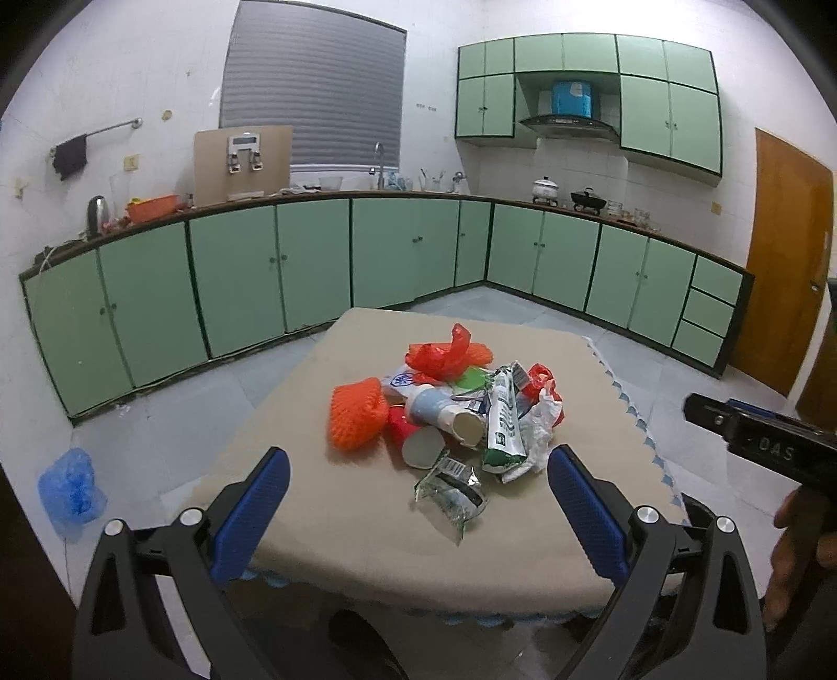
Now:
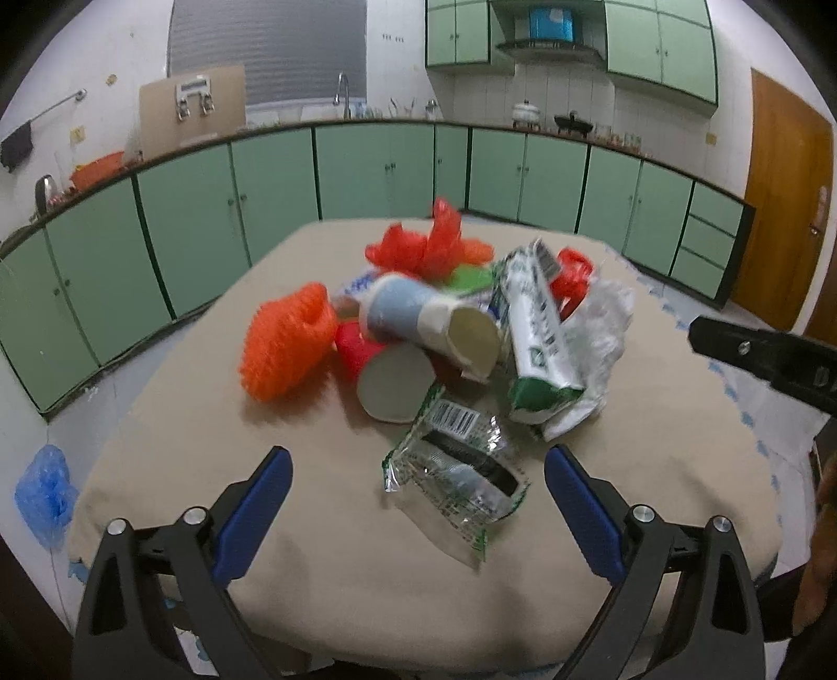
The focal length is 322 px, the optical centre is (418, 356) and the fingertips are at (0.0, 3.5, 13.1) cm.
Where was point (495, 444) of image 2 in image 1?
[472, 481]
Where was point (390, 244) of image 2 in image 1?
[422, 357]
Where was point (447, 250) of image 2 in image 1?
[459, 361]
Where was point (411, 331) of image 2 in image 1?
[434, 421]
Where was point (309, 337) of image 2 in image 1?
[375, 417]
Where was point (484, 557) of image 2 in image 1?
[462, 537]
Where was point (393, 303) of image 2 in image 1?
[426, 405]
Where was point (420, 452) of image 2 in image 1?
[434, 482]
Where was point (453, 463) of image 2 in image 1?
[451, 488]
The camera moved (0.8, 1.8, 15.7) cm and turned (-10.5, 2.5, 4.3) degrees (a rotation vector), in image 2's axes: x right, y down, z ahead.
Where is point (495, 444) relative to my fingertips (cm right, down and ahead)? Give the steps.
Match in image 1: (472, 481)
Lens distortion: too large to triangulate
Depth by eye ≈ 14.6 cm
Right of the camera ≈ 3.7 cm
Down from the camera ≈ 4.2 cm
From the fingertips = (right, down, depth) − fingertips = (3.7, 4.2, 14.6) − (0.0, 3.5, 13.1) = (3.7, 0.7, 1.5) cm
Between the fingers? maybe
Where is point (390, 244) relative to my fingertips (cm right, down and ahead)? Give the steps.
Match in image 1: (422, 357)
Lens distortion: too large to triangulate
Depth by eye ≈ 25.9 cm
Right of the camera ≈ -2.4 cm
Down from the camera ≈ -9.4 cm
From the fingertips = (right, down, depth) − fingertips = (-2.4, -9.4, 25.9) − (0.0, 3.5, 13.1) = (-2.4, -12.9, 12.8) cm
Between the fingers? no
